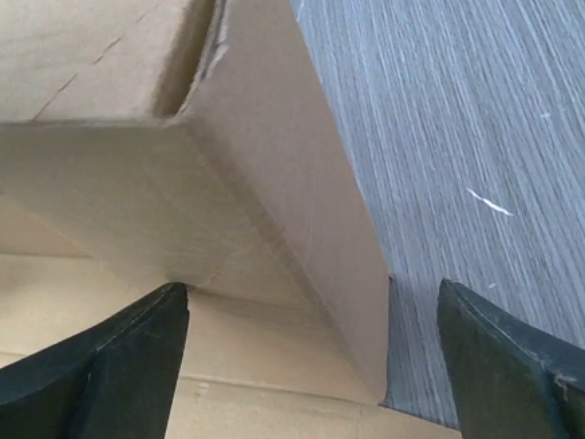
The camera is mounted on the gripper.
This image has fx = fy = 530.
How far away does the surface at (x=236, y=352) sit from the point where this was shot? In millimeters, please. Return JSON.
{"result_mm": 194}
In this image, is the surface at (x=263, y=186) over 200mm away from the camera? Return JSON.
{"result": false}
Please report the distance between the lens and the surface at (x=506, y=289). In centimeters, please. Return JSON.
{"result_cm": 22.7}
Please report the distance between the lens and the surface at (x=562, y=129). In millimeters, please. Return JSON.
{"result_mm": 252}
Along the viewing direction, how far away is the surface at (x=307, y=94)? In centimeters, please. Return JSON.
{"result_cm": 13.1}
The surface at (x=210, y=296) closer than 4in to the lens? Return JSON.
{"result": false}
